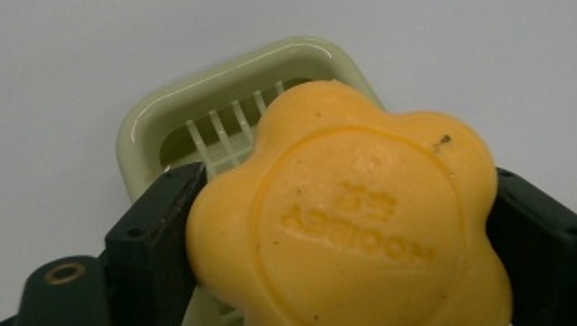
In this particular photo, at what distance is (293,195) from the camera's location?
6.5 centimetres

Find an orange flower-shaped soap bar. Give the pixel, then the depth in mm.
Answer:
(352, 239), 64 mm

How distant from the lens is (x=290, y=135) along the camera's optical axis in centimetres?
7.0

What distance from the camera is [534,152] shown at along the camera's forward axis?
159 mm

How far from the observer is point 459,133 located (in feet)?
0.240

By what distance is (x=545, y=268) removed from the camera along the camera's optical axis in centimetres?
6.8

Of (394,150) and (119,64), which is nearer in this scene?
(394,150)

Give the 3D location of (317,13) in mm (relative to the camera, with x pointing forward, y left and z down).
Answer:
(180, -13, -68)

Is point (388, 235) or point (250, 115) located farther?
point (250, 115)

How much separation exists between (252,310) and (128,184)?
73 millimetres

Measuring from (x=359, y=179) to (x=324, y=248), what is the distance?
0.013m

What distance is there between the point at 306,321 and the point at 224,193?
0.025 meters

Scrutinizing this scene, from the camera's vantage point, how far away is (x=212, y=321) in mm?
110

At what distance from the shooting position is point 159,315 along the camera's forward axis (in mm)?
68

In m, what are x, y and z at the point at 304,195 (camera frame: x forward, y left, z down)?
(0.065, -0.003, 0.005)

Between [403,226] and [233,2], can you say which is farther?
[233,2]

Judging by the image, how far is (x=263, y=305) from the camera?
0.064 metres

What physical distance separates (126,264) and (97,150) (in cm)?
10.6

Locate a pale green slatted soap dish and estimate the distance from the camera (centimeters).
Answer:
[224, 121], 14.4 centimeters
